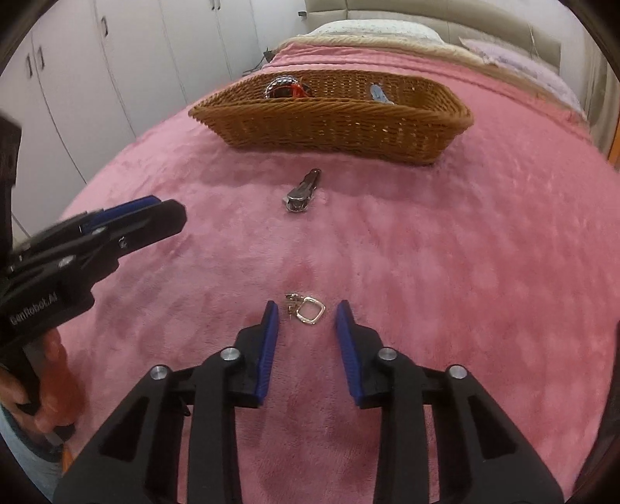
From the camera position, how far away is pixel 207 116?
0.197m

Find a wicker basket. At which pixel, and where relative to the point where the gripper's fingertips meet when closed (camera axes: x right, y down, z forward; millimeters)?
(333, 124), offset (20, -147, 57)

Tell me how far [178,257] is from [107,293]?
0.077 meters

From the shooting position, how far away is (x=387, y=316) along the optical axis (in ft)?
0.382

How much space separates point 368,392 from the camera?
0.066 metres

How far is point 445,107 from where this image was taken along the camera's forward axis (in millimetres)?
192

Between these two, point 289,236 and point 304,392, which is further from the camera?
point 289,236

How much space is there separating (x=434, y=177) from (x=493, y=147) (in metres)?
0.158

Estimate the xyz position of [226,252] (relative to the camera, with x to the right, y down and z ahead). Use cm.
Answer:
(-5.6, 0.0, 15.6)

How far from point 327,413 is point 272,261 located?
93 mm

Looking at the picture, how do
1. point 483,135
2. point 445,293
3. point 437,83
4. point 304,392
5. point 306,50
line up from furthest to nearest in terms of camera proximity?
point 306,50
point 483,135
point 437,83
point 445,293
point 304,392

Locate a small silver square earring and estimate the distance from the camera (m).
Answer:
[308,309], 0.125 m

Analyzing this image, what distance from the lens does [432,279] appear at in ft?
0.413

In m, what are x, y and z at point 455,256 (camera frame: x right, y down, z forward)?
(0.094, 0.002, 0.133)

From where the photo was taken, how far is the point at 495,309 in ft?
0.351

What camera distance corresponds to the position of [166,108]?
3.197 ft

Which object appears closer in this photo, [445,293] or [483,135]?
[445,293]

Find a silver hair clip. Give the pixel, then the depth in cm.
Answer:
(302, 190), 17.7 cm

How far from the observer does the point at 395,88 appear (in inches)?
10.27

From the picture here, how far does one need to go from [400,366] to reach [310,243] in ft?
0.322

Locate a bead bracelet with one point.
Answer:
(281,86)
